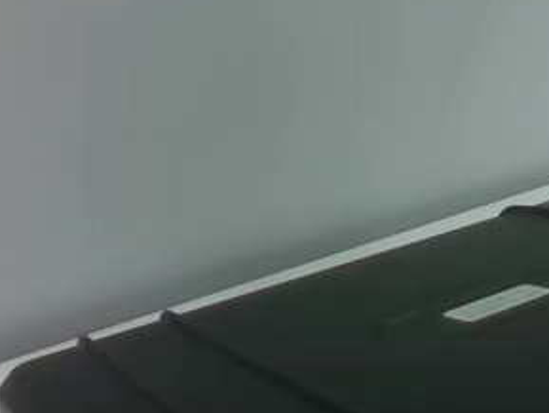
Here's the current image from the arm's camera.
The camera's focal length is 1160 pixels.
- What is the range offset of the surface at (x=263, y=229) behind the surface at (x=371, y=6)?
1. 13.5 cm
2. 24.3 cm
3. 7.5 cm
- 3.
- Hey, which is nearer the camera, the surface at (x=369, y=252) or the surface at (x=270, y=19)?
1. the surface at (x=369, y=252)
2. the surface at (x=270, y=19)
- 2.
- At what distance from the camera does the surface at (x=439, y=139) appear?
1. 35.5 cm
2. 56.0 cm
- 2.
- What's the z-distance of the surface at (x=238, y=217) from the camera?
1. 100.9 cm
2. 354.9 cm
3. 189.2 cm
4. 53.8 cm
- 4.
- What's the distance to the surface at (x=168, y=166) from the camera position?
1. 30.5 cm
2. 79.6 cm
3. 49.3 cm
4. 18.9 cm
- 3.
- If you stretched a string from the surface at (x=168, y=166) straight to the surface at (x=439, y=139), how long would it be?
1. 14.3 cm
2. 9.2 cm
- 1.
